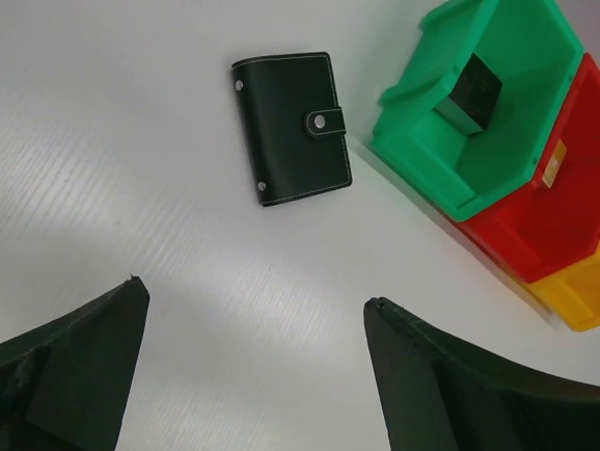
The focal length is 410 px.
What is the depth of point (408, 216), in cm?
37.9
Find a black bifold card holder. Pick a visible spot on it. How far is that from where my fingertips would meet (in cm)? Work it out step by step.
Where the fingertips would meet: pixel (253, 305), depth ~ 14.9 cm
Black bifold card holder: pixel (287, 94), depth ~ 29.5 cm
Ahead = object depth - fingertip depth = 29.5 - 14.9 = 14.6 cm
Right of the fingertips ~ 1.8 cm
Down from the fingertips ~ -13.5 cm
Distance = sqrt(ahead**2 + right**2 + down**2) = sqrt(14.6**2 + 1.8**2 + (-13.5)**2) = 20.0 cm
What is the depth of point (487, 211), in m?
0.356
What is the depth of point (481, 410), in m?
0.067
